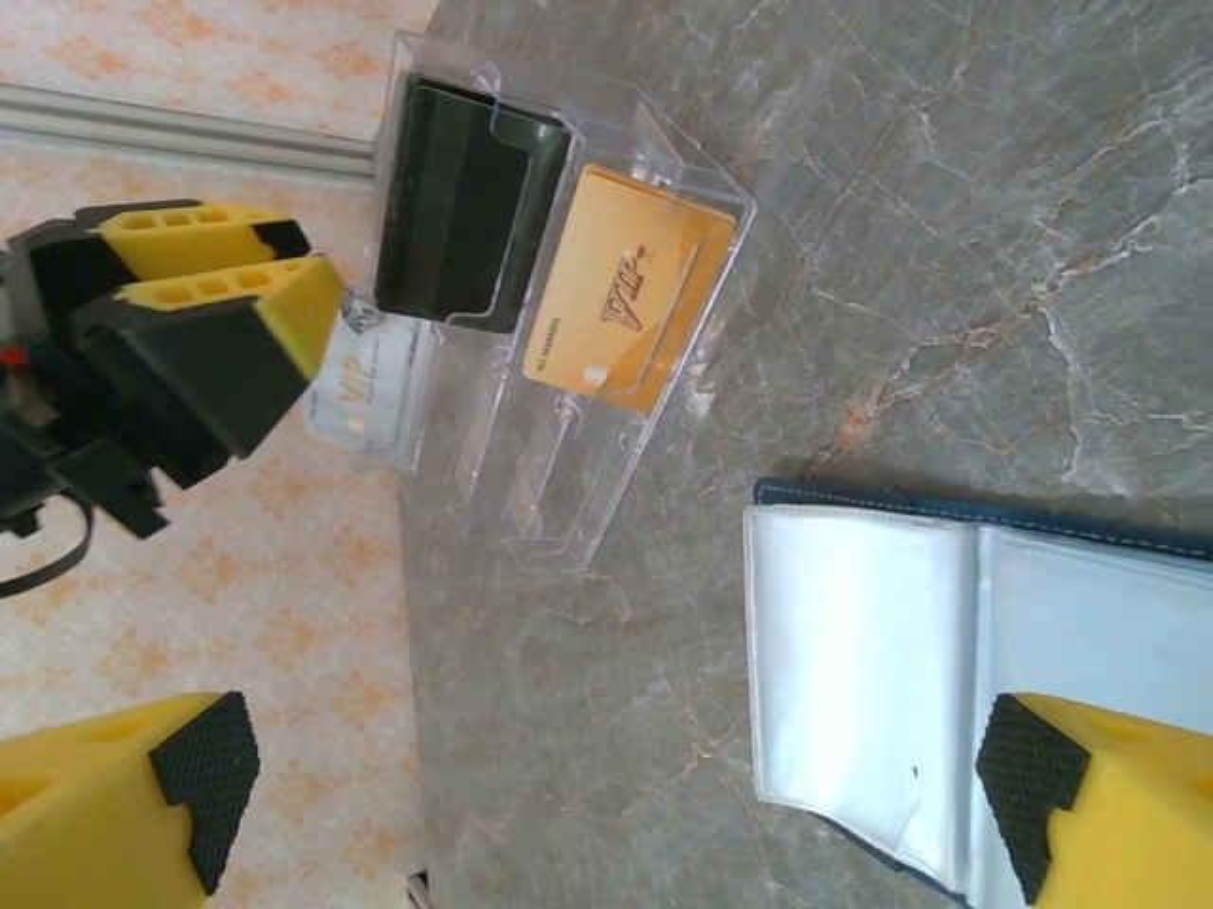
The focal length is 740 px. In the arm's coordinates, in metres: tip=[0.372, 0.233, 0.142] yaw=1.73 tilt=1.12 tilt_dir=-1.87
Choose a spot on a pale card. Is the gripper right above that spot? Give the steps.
Pale card: pixel (370, 398)
Spot straight below the gripper: (1102, 612)
Gap right in the picture: about -0.282 m
Gap up in the picture: about 0.047 m
Picture right, in the arm's axes = (cos(yaw), sin(yaw)) = (cos(1.73), sin(1.73)) = (-0.159, 0.987)
Picture up, in the arm's axes = (-sin(yaw), cos(yaw)) = (-0.987, -0.159)
Move = gap right * picture right + gap up * picture up = -0.282 * (-0.159, 0.987) + 0.047 * (-0.987, -0.159) = (-0.002, -0.286) m
Goal = tip + move = (0.372, 0.233) + (-0.002, -0.286) = (0.370, -0.053) m
Distance to move = sqrt((-0.002)^2 + (-0.286)^2) = 0.286 m
Lined up (within 0.02 m)? 0.286 >= 0.02, so no
